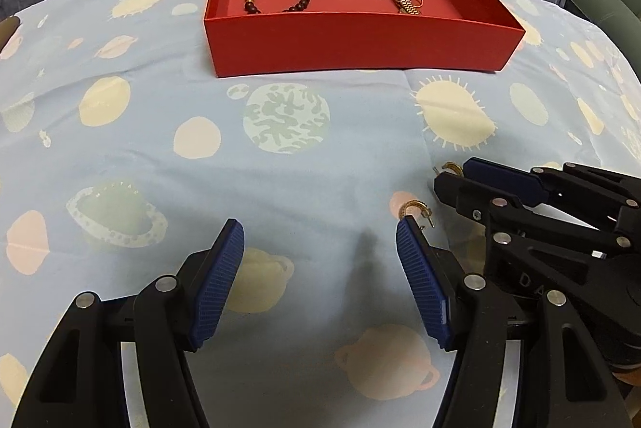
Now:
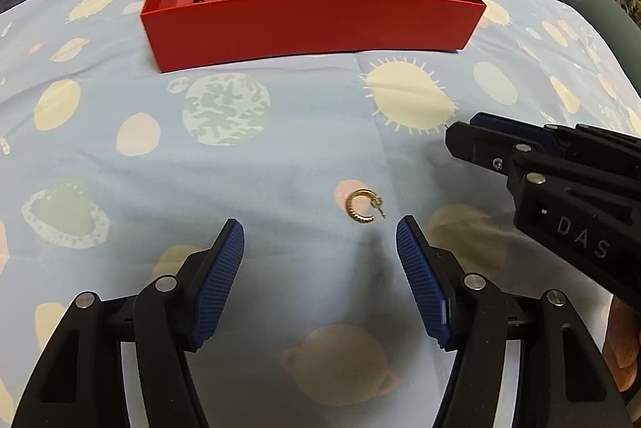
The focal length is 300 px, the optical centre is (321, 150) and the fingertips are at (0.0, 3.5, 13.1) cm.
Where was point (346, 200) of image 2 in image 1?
[399, 210]
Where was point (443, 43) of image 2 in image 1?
[483, 64]
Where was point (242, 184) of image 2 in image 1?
[303, 191]
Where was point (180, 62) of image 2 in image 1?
[236, 68]
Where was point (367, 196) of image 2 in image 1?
[417, 207]
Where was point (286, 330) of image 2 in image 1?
[330, 329]
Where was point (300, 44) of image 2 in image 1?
[352, 59]
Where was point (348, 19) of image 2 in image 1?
[398, 38]
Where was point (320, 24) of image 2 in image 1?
[376, 42]
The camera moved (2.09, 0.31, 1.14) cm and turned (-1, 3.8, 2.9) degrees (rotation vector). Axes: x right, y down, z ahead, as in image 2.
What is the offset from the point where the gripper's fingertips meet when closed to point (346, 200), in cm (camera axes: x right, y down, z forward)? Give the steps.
Same point in image 1: (399, 210)
Lens distortion: small
Corrected for the turn = (399, 210) rotated by (1, -3.8, -2.9) degrees = (381, 200)
Disparity in x = 381 - 346 = 35 px
Pixels from centre = 381 - 321 = 60 px
Depth = (focal length · move right - pixels from centre · move ahead) / disparity = (300 · 2.09 - 60 · 1.14) / 35 = (627 - 68.4) / 35 = 558.6 / 35 = 16.0 cm
Right of the camera = (x - centre x) · depth / focal length = (346 - 321) · 16.0 / 300 = 1.3 cm
Down from the camera = (y - centre y) · depth / focal length = (200 - 150) · 16.0 / 300 = 2.7 cm
Offset = (right, down, depth) - fingertips = (1.3, 2.7, 16.0) - (0.0, 3.5, 13.1) = (1.3, -0.8, 2.9) cm
If I closed now, would that point be between the fingertips? no
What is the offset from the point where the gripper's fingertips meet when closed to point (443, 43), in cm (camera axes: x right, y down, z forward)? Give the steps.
Same point in image 1: (483, 64)
Lens distortion: too large to triangulate
Depth by eye ≈ 21.6 cm
Right of the camera ≈ 9.8 cm
Down from the camera ≈ -8.5 cm
Offset = (right, down, depth) - fingertips = (9.8, -8.5, 21.6) - (0.0, 3.5, 13.1) = (9.8, -12.0, 8.5) cm
If I closed now, would that point be between the fingertips? no
